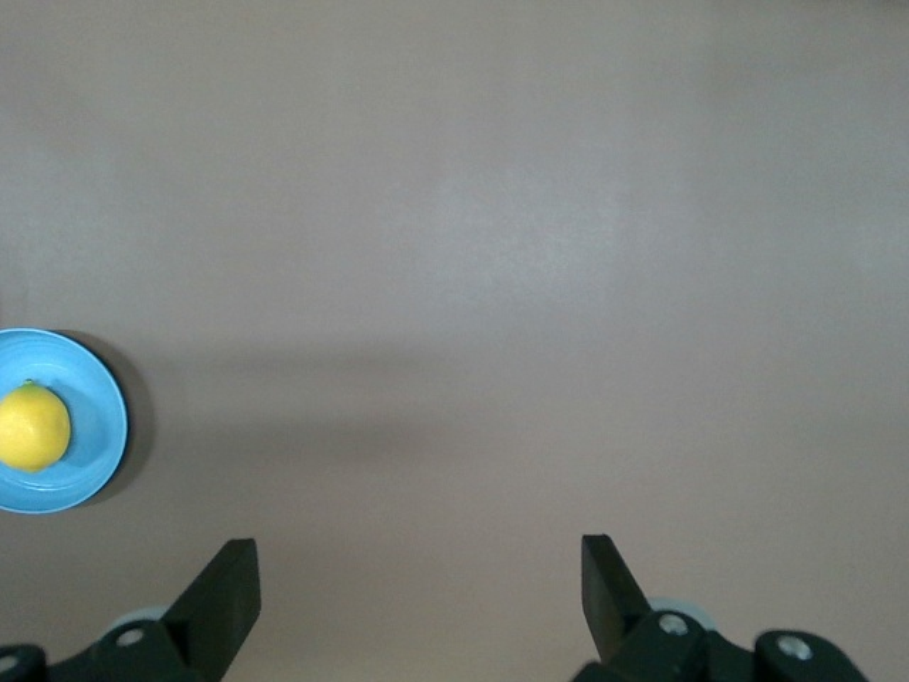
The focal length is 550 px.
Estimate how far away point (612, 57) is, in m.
0.577
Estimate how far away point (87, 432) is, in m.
0.587
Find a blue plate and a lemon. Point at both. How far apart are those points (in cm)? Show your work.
Blue plate: at (49, 358), depth ≈ 57.9 cm
Lemon: at (33, 412), depth ≈ 53.9 cm
Difference in the image plane ≈ 5.4 cm
Depth difference = 57.9 - 53.9 = 4.0 cm
Distance = sqrt(difference in the image plane^2 + depth difference^2) = sqrt(5.4^2 + 4.0^2) = 6.7 cm
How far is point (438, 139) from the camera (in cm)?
58.0
